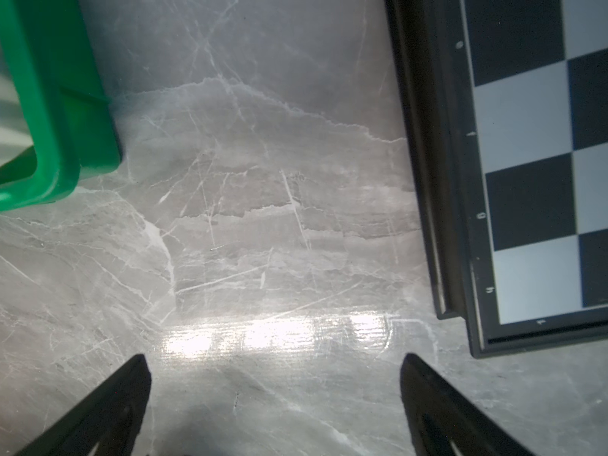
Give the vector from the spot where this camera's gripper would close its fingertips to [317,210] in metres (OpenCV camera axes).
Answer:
(0.019, -0.060, 0.072)

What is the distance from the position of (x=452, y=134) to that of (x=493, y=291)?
0.075 meters

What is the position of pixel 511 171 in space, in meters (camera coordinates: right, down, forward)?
(0.093, -0.024, 0.127)

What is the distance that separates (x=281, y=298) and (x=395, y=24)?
0.549ft

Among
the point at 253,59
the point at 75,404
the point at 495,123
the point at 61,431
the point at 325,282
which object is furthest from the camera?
the point at 75,404

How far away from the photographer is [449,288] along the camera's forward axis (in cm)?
17.0

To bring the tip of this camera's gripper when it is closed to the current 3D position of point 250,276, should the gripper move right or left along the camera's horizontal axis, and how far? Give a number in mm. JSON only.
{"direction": "left", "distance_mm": 28}

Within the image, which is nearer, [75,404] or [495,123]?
[495,123]

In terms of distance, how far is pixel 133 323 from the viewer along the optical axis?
0.183 m

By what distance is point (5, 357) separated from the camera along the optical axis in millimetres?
190

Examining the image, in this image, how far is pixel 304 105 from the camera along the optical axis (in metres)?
0.156

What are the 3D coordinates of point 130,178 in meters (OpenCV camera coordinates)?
(-0.120, -0.032, 0.163)

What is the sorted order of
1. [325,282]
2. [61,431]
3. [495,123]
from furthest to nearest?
[325,282]
[495,123]
[61,431]

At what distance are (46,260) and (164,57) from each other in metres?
0.166

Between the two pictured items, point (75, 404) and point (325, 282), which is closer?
point (325, 282)

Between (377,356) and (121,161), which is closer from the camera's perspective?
(121,161)

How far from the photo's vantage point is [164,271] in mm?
175

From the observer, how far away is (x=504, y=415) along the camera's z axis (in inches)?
7.72

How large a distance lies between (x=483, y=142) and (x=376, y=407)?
0.175 metres

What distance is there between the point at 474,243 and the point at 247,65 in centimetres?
15.3

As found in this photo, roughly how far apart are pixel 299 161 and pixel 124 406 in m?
0.137

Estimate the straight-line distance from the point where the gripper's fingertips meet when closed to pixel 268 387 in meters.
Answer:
0.117

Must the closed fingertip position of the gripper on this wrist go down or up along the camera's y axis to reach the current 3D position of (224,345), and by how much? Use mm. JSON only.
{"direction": "down", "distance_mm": 32}

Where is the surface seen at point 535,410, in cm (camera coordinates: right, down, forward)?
(15.5, 11.5, 19.5)

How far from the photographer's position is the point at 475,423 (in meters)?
0.070

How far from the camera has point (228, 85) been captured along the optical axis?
0.500 feet

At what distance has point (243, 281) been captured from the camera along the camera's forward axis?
17.7 cm
